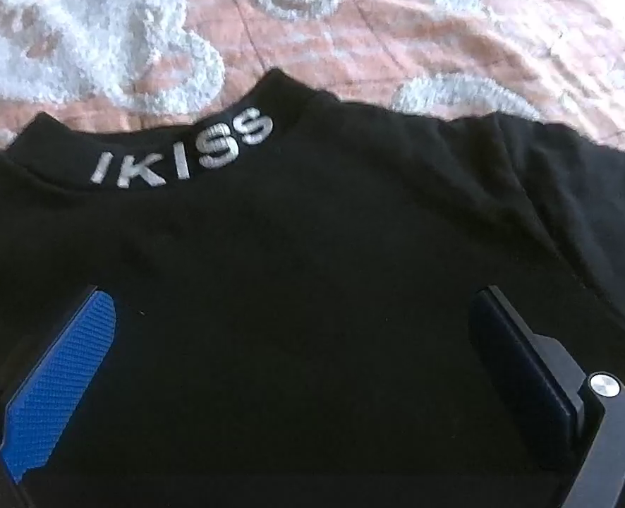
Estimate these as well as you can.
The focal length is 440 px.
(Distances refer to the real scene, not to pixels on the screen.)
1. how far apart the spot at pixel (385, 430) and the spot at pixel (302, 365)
4.2 cm
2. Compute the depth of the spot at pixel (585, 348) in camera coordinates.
16.4 cm
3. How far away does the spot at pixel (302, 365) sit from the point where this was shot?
16.6 cm
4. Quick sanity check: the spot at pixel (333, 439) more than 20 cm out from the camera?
no
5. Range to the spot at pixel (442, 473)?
15.1 cm
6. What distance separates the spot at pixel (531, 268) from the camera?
18.0 cm
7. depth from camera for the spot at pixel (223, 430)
15.3 cm
